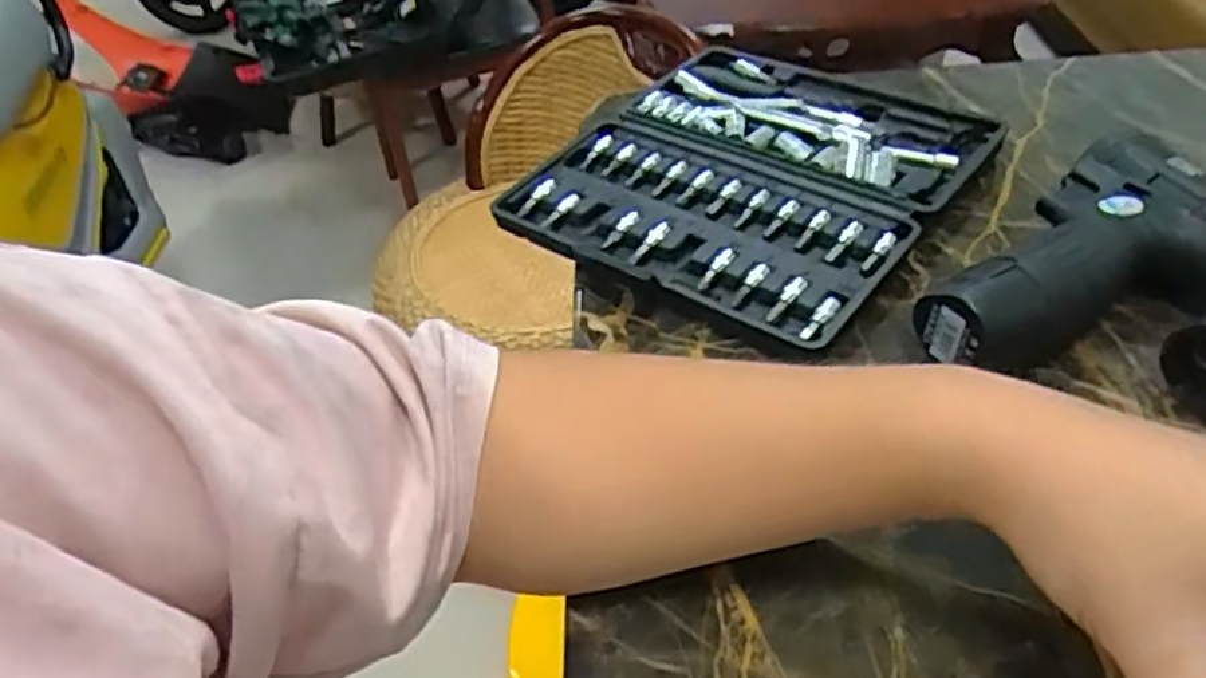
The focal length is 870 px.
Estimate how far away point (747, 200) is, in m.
0.544
